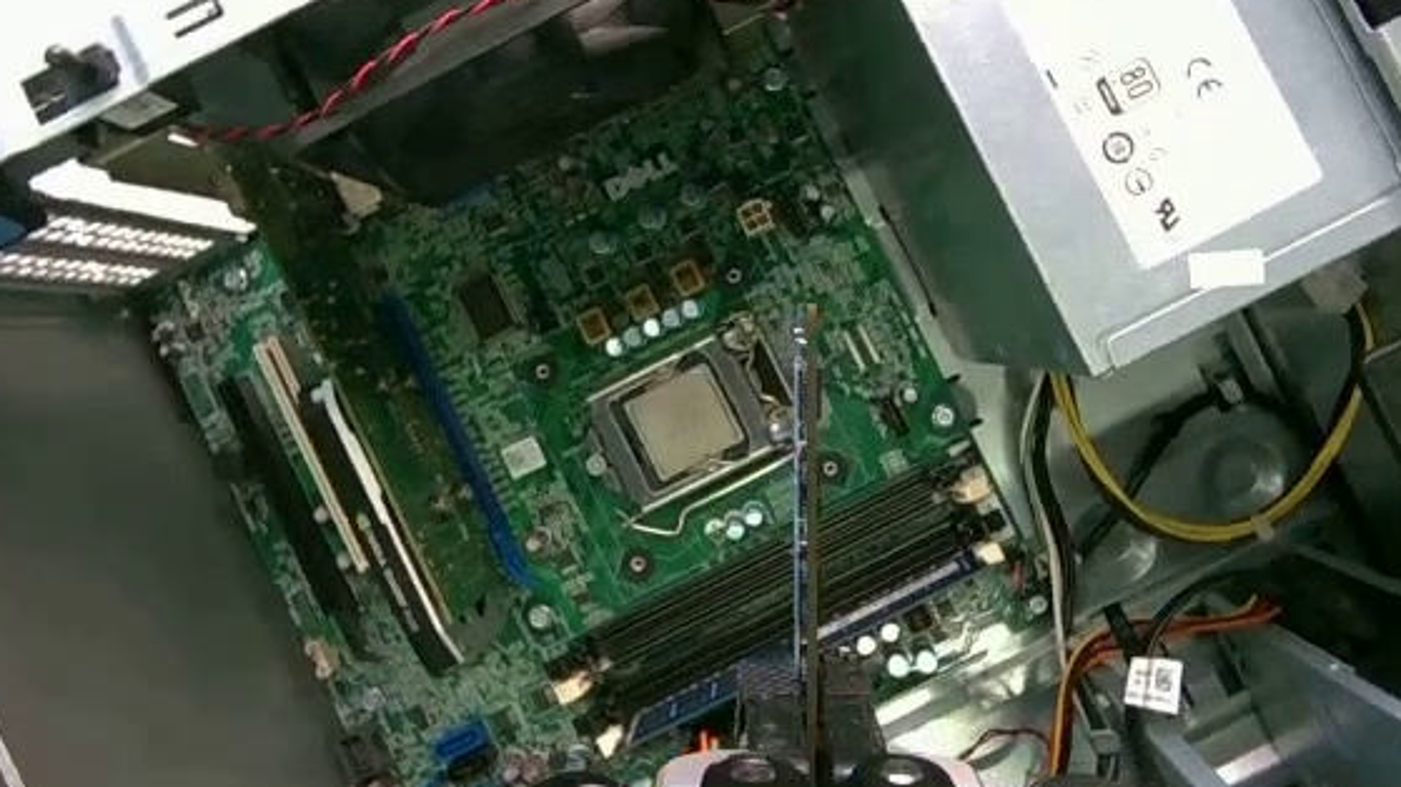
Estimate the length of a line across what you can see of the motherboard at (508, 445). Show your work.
Actual size: about 24.2 cm
Edge pixels: (256, 539), (902, 299)
Size in pixels = sqrt((902 - 256)^2 + (539 - 299)^2) = 689 px
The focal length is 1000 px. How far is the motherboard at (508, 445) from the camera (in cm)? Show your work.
Distance from the camera = focal length * actual size / size in pixels = 1000 * 24.2 / 689 = 35.1 cm
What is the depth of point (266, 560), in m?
0.349
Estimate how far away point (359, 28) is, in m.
0.209
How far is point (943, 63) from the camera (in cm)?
20.8
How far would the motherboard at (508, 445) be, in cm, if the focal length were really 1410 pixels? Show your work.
Distance from the camera = focal length * actual size / size in pixels = 1410 * 24.2 / 689 = 49.5 cm
